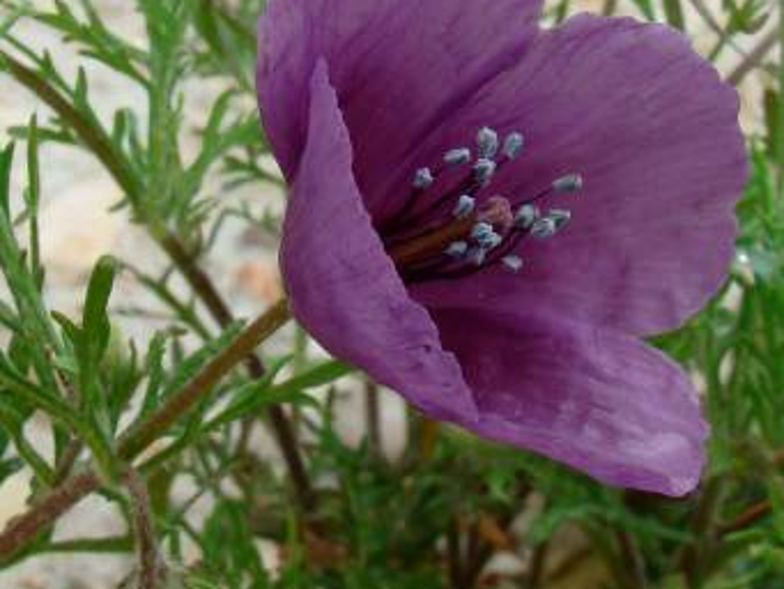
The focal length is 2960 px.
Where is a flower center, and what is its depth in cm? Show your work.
Location: (470, 215)
Opposite edges: (387, 251), (578, 173)
Span in the image = √((578 − 387)² + (251 − 173)²) = 206 px
Physical span ≈ 1.9 cm
Depth = focal length × physical span / span in the image = 2960 × 1.9 / 206 = 27.3 cm
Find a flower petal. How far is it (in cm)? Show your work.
Location: (359, 272)
Opposite edges: (313, 74), (433, 415)
Span in the image = √((433 − 313)² + (415 − 74)²) = 361 px
Physical span ≈ 2.9 cm
Depth = focal length × physical span / span in the image = 2960 × 2.9 / 361 = 23.8 cm
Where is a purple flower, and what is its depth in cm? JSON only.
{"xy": [497, 192], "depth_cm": 27.7}
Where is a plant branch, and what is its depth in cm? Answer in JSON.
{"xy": [164, 242], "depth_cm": 30.1}
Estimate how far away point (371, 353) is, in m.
0.239
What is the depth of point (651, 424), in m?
0.253
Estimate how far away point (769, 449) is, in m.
0.289
